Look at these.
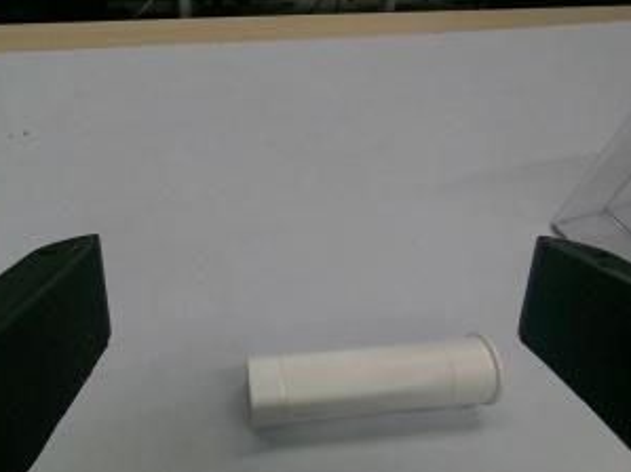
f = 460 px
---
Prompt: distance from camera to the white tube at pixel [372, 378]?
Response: Looking through the camera, the white tube at pixel [372, 378] is about 15.8 centimetres away.

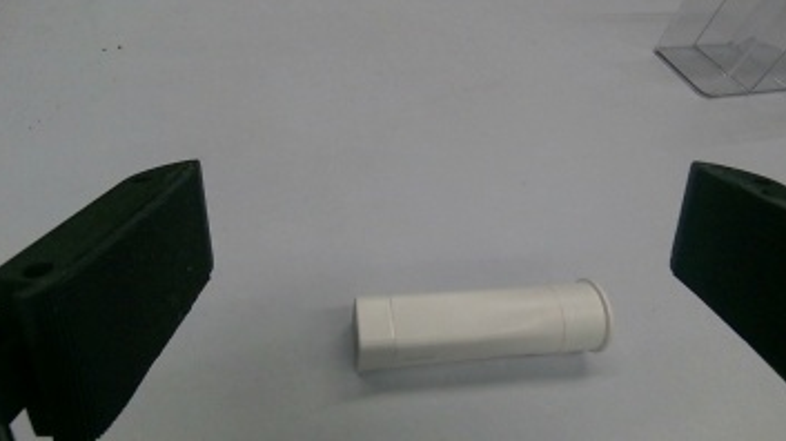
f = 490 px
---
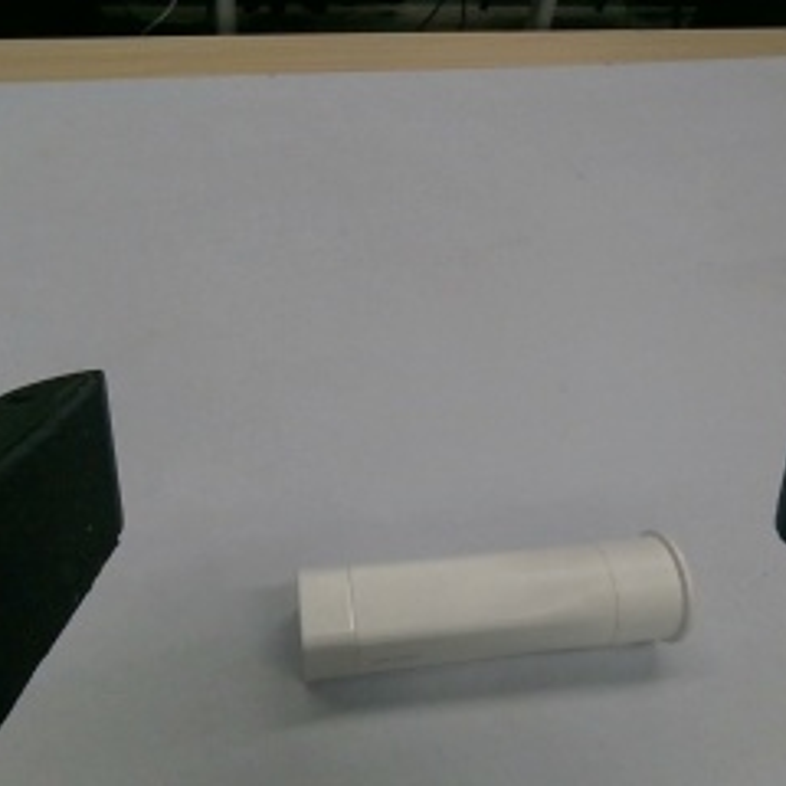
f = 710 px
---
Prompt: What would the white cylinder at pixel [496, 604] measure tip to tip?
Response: Tip to tip, the white cylinder at pixel [496, 604] measures about 8.9 centimetres.

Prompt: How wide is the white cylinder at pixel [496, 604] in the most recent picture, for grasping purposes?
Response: The width of the white cylinder at pixel [496, 604] in the most recent picture is 2.2 centimetres.

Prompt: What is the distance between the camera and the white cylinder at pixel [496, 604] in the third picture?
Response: From the lens, the white cylinder at pixel [496, 604] in the third picture is about 15.8 centimetres away.

